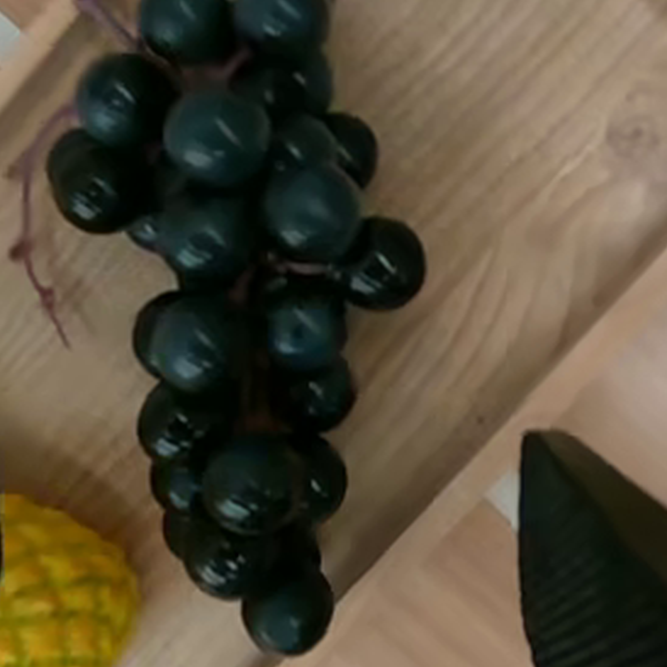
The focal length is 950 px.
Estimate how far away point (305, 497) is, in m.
0.203
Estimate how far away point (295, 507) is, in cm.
19.4
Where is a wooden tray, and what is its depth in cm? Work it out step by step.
Position in the image: (580, 93)
Edge pixels: (10, 62), (508, 468)
Span in pixels = √((508 - 10)² + (468 - 62)²) = 643 px
True span ≈ 15.8 cm
Distance from the camera = focal length · true span / span in pixels = 950 · 15.8 / 643 = 23.3 cm
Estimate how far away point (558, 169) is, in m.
0.230
